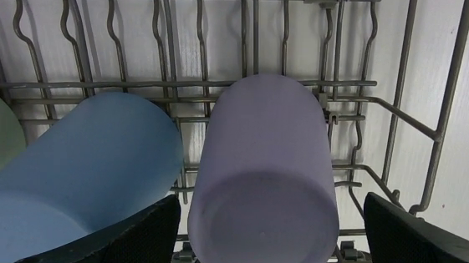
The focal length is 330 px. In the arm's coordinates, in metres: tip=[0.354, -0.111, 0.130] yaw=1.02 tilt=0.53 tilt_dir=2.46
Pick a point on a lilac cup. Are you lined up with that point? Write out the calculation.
Lilac cup: at (267, 200)
Going straight down, the gripper lands at: (268, 200)
Error right in the picture ≈ -0.002 m
Error up in the picture ≈ 0.013 m
Picture right, in the arm's axes = (cos(yaw), sin(yaw)) = (cos(1.02), sin(1.02)) = (0.523, 0.852)
Picture up, in the arm's axes = (-sin(yaw), cos(yaw)) = (-0.852, 0.523)
Move = error right × picture right + error up × picture up = -0.002 × (0.523, 0.852) + 0.013 × (-0.852, 0.523) = (-0.012, 0.005) m
Target = tip + move = (0.354, -0.111) + (-0.012, 0.005) = (0.342, -0.106) m
Length of the move = √((-0.012)² + 0.005²) = 0.013 m
Lined up (within 0.02 m)? 0.013 < 0.02, so yes
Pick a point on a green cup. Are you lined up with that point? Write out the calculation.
Green cup: at (7, 134)
Going straight down, the gripper lands at: (268, 200)
Error right in the picture ≈ -0.172 m
Error up in the picture ≈ 0.012 m
Picture right, in the arm's axes = (cos(yaw), sin(yaw)) = (cos(1.02), sin(1.02)) = (0.523, 0.852)
Picture up, in the arm's axes = (-sin(yaw), cos(yaw)) = (-0.852, 0.523)
Move = error right × picture right + error up × picture up = -0.172 × (0.523, 0.852) + 0.012 × (-0.852, 0.523) = (-0.100, -0.140) m
Target = tip + move = (0.354, -0.111) + (-0.100, -0.140) = (0.254, -0.251) m
Length of the move = √((-0.100)² + (-0.140)²) = 0.172 m
Lined up (within 0.02 m)? 0.172 ≥ 0.02, so no
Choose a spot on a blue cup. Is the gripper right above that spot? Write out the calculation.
Blue cup: at (84, 167)
Going straight down, the gripper lands at: (268, 200)
Error right in the picture ≈ -0.080 m
Error up in the picture ≈ 0.018 m
Picture right, in the arm's axes = (cos(yaw), sin(yaw)) = (cos(1.02), sin(1.02)) = (0.523, 0.852)
Picture up, in the arm's axes = (-sin(yaw), cos(yaw)) = (-0.852, 0.523)
Move = error right × picture right + error up × picture up = -0.080 × (0.523, 0.852) + 0.018 × (-0.852, 0.523) = (-0.057, -0.059) m
Target = tip + move = (0.354, -0.111) + (-0.057, -0.059) = (0.297, -0.170) m
Length of the move = √((-0.057)² + (-0.059)²) = 0.082 m
Lined up (within 0.02 m)? 0.082 ≥ 0.02, so no
